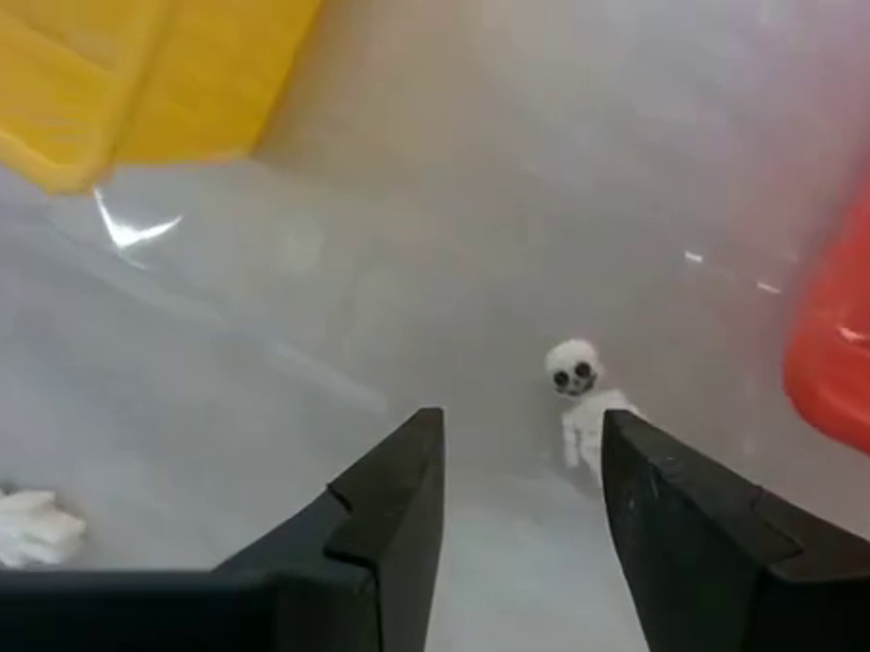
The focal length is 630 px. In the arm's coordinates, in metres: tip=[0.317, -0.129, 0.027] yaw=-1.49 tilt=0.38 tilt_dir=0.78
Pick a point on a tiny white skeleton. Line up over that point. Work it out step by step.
Tiny white skeleton: pixel (573, 361)
Where the gripper would land: (565, 414)
Offset right in the picture ≈ 0.001 m
Offset up in the picture ≈ 0.013 m
Picture right, in the arm's axes = (cos(yaw), sin(yaw)) = (cos(-1.49), sin(-1.49)) = (0.081, -0.997)
Picture up, in the arm's axes = (-sin(yaw), cos(yaw)) = (0.997, 0.081)
Move = offset right × picture right + offset up × picture up = 0.001 × (0.081, -0.997) + 0.013 × (0.997, 0.081) = (0.013, 0.000) m
New position = tip + move = (0.317, -0.129) + (0.013, 0.000) = (0.330, -0.129) m
Length of the move = √(0.013² + 0.000²) = 0.013 m
Already lined up (within 0.02 m)? 0.013 < 0.02, so yes
